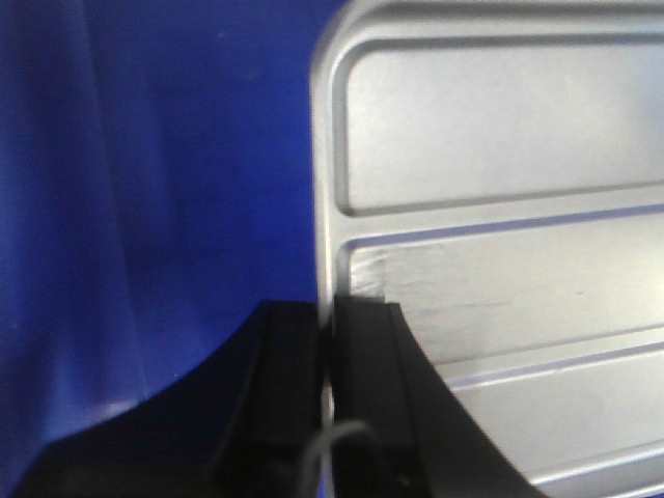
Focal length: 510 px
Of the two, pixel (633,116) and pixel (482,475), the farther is pixel (633,116).
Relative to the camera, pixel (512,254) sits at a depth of 13.7 cm.
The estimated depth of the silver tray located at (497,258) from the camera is 13.7 cm.
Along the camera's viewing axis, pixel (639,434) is 16.3 cm out.
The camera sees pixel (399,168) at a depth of 12.2 cm.
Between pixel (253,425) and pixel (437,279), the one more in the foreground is pixel (253,425).
